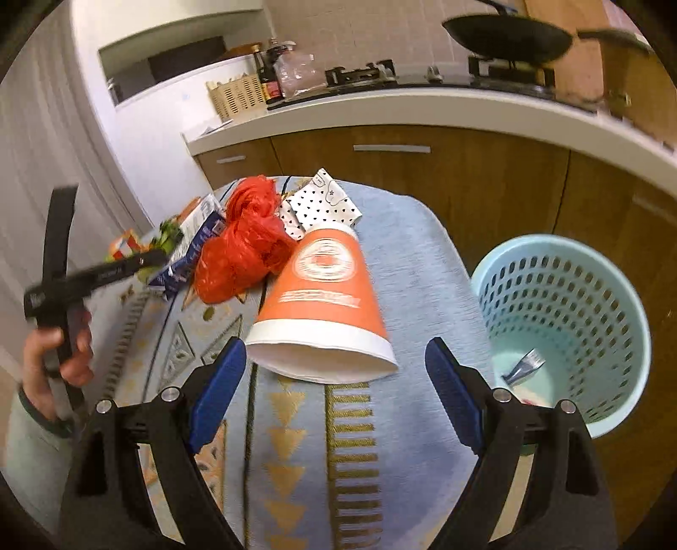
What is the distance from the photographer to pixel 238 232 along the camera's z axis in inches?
8.50

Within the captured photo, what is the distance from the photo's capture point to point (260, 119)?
48.8 cm

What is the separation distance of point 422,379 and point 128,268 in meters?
0.265

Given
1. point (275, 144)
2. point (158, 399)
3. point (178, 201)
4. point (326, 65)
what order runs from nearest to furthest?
point (158, 399) < point (275, 144) < point (178, 201) < point (326, 65)

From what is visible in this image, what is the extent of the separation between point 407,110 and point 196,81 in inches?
30.82

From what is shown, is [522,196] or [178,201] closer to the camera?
[522,196]

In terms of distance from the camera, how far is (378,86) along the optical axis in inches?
15.99

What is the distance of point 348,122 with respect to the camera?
1.309 feet

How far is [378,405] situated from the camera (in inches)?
6.18

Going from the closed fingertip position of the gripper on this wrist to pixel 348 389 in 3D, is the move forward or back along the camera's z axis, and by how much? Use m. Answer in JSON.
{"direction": "forward", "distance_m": 0.039}

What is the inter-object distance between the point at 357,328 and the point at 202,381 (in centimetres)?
9.0

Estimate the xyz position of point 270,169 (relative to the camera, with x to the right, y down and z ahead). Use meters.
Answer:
(-0.172, -0.269, 0.606)

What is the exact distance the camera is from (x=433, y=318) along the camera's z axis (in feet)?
0.636

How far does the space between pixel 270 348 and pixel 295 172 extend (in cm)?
51.4

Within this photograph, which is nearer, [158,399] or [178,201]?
[158,399]

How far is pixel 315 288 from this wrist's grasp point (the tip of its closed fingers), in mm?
46

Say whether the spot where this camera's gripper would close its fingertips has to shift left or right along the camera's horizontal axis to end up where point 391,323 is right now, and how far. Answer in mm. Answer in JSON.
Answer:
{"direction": "right", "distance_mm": 40}

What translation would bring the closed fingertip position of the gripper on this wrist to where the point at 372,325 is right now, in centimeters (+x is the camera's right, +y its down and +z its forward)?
(1.9, -0.7, 2.4)

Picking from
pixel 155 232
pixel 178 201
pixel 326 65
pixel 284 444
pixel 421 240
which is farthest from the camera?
pixel 326 65

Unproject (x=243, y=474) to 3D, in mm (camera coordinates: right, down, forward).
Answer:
(-65, 136, 132)

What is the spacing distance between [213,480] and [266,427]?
2.56 inches

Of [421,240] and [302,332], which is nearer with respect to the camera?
[302,332]

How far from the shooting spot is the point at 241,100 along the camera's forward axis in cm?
72.4

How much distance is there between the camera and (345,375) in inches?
6.82

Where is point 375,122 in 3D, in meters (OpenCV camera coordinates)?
(0.060, -0.252, 0.377)

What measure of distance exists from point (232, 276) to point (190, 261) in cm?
7.1

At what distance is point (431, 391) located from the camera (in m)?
0.157
